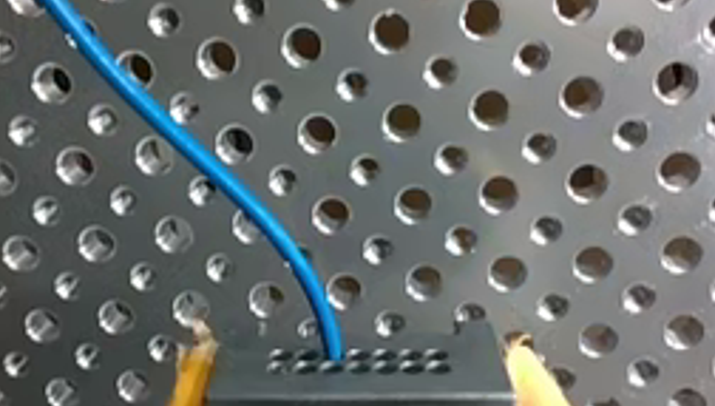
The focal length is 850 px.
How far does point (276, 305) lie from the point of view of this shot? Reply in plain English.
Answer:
Along the camera's viewing axis, point (276, 305) is 21.7 centimeters out.
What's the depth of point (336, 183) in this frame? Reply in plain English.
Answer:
The distance from the camera to point (336, 183) is 20.5 centimeters.
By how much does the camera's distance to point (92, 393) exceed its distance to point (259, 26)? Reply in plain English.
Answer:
From the camera, point (92, 393) is more distant than point (259, 26) by 3.0 centimeters.
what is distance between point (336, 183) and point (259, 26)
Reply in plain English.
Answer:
The distance of point (336, 183) from point (259, 26) is about 4.0 centimeters.
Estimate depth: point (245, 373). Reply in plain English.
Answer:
As far as I can tell, point (245, 373) is 11.5 centimeters from the camera.
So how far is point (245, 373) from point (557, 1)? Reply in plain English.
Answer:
distance from point (245, 373) to point (557, 1) is roughly 12.0 centimeters
